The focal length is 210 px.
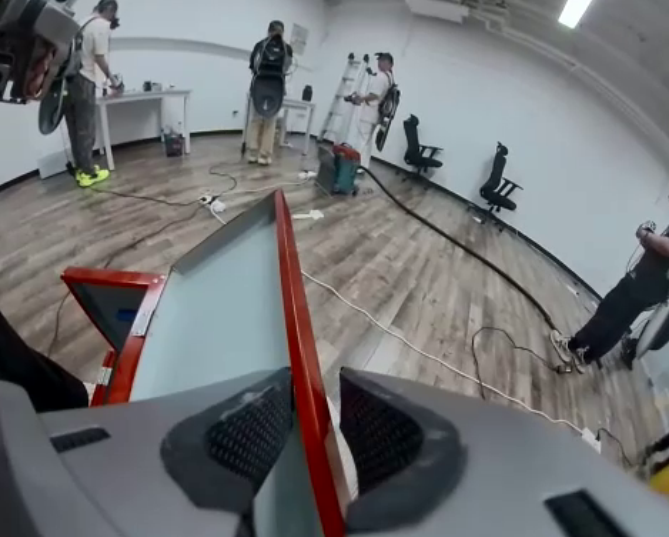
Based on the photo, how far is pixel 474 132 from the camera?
9.309ft

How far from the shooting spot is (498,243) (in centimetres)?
243.5

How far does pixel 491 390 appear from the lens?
831 mm

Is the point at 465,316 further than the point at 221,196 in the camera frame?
No

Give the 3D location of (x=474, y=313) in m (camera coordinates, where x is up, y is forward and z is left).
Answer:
(-0.281, 1.228, -0.876)

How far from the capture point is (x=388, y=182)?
300.0 cm

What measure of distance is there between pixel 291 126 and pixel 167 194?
3.744 metres

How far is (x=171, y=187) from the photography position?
4.687 feet

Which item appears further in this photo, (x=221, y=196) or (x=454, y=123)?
(x=454, y=123)

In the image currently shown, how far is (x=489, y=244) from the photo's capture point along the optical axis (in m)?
2.267

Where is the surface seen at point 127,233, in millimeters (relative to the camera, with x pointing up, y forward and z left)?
(203, 941, 1203)

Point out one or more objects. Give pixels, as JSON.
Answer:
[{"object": "red-framed grey lid", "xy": [220, 302]}]

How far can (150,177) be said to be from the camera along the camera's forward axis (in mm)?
1485

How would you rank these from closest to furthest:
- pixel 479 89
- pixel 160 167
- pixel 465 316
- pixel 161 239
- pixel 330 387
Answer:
1. pixel 330 387
2. pixel 161 239
3. pixel 465 316
4. pixel 160 167
5. pixel 479 89

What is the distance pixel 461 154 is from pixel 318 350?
387.3 cm

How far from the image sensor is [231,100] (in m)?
2.850

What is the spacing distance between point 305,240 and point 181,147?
213.5cm

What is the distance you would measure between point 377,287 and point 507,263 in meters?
1.860
